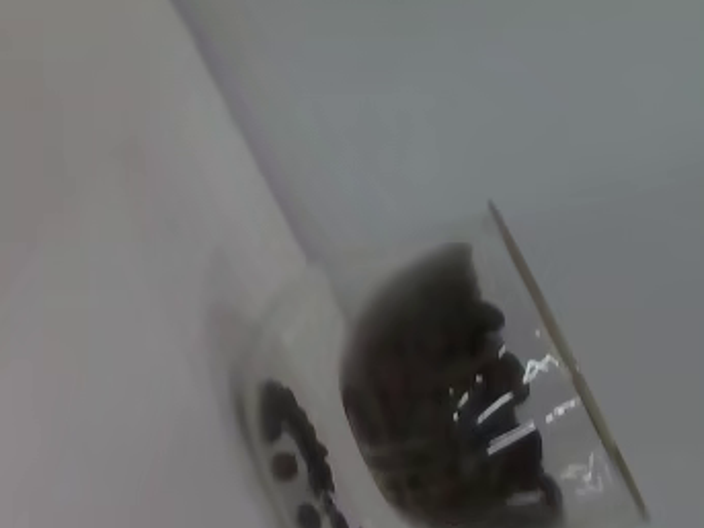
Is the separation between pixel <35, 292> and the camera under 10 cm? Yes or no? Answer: no
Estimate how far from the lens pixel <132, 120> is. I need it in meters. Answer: 0.343 m
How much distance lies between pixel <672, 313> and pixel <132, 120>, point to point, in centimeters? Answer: 30.3 cm
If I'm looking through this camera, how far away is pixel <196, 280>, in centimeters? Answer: 32.7 cm
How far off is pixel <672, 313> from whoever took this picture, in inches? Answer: 22.1 in
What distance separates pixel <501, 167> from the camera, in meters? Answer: 0.548 m
